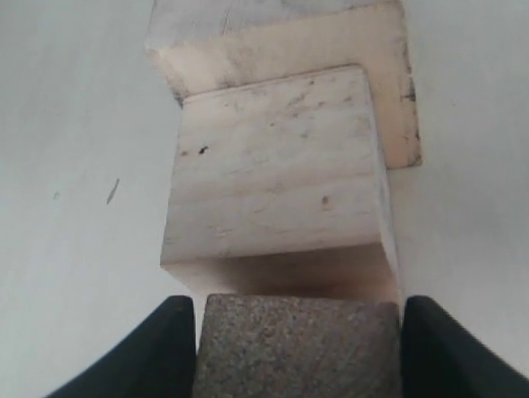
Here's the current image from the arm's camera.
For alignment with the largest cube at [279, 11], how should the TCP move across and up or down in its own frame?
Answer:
left 0.2 in, up 2.9 in
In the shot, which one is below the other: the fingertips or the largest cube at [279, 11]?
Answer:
the fingertips
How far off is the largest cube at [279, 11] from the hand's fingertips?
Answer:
~3.3 in
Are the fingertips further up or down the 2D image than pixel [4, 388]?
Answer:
up
